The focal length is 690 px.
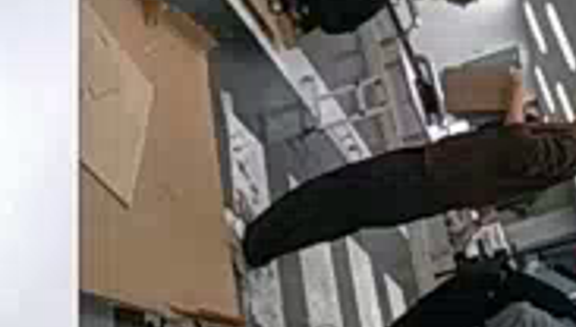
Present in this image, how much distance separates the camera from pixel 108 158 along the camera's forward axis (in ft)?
7.13

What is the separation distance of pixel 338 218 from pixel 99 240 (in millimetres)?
1050

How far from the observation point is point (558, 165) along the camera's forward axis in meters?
2.35

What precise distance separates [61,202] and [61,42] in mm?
191

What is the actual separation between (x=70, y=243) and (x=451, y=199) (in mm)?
2046

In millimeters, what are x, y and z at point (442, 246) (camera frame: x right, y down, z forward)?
(1786, 964, 7739)

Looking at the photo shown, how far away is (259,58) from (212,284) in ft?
6.52

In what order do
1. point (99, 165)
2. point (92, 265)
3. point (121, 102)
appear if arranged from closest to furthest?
point (92, 265), point (99, 165), point (121, 102)

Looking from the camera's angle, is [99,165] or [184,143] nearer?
[99,165]

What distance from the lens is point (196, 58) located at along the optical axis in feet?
9.78

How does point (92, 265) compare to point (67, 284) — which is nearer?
point (67, 284)

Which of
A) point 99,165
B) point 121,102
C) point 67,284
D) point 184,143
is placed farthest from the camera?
point 184,143

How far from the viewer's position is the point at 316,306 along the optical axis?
3669mm

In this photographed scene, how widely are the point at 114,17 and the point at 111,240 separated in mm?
856

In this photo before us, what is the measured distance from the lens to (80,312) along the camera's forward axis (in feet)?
6.24

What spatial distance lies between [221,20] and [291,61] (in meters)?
1.05

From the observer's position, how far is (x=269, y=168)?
12.025 feet

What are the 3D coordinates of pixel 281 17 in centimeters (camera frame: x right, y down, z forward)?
(-2.8, -99.6, 470.3)

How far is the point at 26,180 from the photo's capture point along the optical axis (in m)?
0.65

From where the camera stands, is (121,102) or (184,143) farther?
(184,143)

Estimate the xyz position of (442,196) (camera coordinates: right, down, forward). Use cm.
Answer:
(58.8, 12.5, 254.9)

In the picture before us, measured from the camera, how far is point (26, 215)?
63.5 centimetres

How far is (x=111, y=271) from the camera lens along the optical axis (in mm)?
2008
